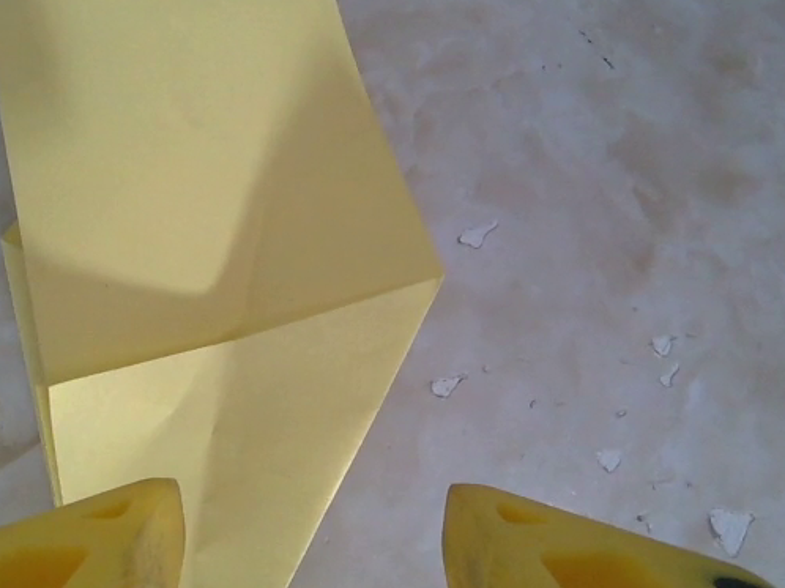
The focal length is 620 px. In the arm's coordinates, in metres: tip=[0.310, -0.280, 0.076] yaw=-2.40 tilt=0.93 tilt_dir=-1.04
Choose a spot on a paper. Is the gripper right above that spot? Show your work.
Paper: at (223, 265)
Going straight down, the gripper lands at: (251, 535)
Offset right in the image ≈ -0.012 m
Offset up in the image ≈ 0.061 m
Image right, in the arm's axes = (cos(yaw), sin(yaw)) = (cos(-2.40), sin(-2.40)) = (-0.737, -0.675)
Image up, in the arm's axes = (-sin(yaw), cos(yaw)) = (0.675, -0.737)
Move = offset right × image right + offset up × image up = -0.012 × (-0.737, -0.675) + 0.061 × (0.675, -0.737) = (0.050, -0.037) m
New position = tip + move = (0.310, -0.280) + (0.050, -0.037) = (0.360, -0.317) m
Distance to move = √(0.050² + (-0.037)²) = 0.062 m
Lined up (within 0.02 m)? 0.062 ≥ 0.02, so no
